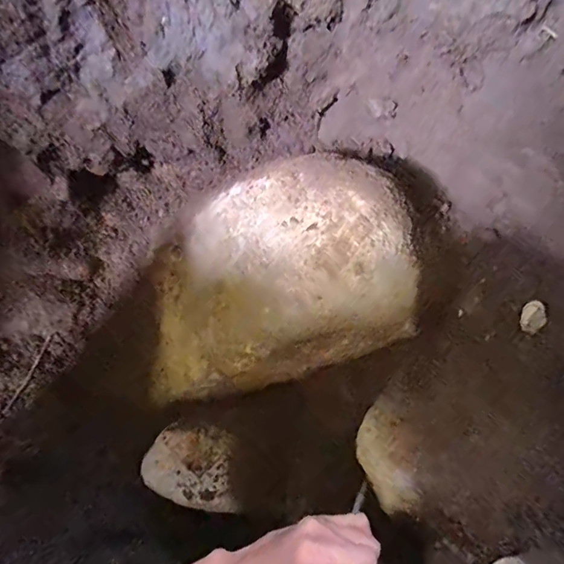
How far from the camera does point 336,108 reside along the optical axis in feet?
1.550

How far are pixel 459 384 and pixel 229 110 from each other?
363mm

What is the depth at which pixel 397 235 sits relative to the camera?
37.8 cm

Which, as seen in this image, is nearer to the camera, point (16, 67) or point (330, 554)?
point (330, 554)

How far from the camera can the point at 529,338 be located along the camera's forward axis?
0.418 meters

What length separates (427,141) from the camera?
45.2 cm

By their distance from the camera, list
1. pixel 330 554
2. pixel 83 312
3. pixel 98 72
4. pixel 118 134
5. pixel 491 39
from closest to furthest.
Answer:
pixel 330 554 → pixel 491 39 → pixel 98 72 → pixel 118 134 → pixel 83 312

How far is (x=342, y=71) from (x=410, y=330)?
27.1 cm

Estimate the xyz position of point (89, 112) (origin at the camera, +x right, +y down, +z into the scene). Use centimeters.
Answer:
(-19.2, -16.9, 42.5)

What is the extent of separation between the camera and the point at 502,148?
0.413m

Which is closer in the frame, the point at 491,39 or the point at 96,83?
the point at 491,39

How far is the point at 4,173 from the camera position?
44.4cm

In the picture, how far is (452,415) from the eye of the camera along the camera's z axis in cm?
39.6

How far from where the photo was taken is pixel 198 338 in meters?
0.441

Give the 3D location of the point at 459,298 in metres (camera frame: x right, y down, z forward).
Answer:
(0.185, 0.017, 0.445)

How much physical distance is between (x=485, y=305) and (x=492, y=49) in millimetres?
237

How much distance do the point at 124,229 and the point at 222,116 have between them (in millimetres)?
201

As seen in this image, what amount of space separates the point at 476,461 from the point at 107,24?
510 mm

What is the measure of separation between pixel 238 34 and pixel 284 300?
24.7cm

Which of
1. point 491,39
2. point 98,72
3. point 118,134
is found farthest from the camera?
point 118,134

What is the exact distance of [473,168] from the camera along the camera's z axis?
0.438 meters

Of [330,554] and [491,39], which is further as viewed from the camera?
[491,39]

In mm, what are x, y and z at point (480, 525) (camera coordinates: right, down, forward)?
(170, 208, 364)
